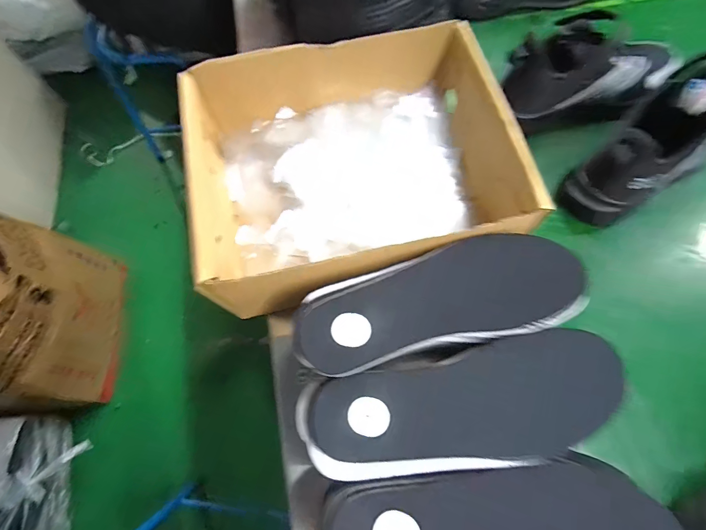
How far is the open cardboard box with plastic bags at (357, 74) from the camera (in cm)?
34.4
